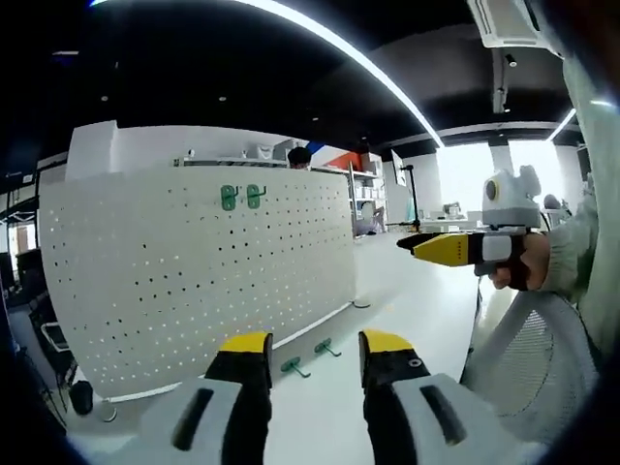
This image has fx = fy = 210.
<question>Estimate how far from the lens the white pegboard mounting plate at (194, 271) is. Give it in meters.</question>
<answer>0.28 m.</answer>
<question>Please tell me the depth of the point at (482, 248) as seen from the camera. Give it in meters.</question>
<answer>0.13 m.</answer>
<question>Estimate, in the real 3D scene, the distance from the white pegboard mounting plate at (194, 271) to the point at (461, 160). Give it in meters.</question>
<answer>5.95 m.</answer>
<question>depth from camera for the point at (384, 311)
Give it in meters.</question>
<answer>0.50 m.</answer>
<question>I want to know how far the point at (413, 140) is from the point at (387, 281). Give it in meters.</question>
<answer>5.24 m.</answer>
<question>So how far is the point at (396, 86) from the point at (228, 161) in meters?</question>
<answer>2.36 m.</answer>
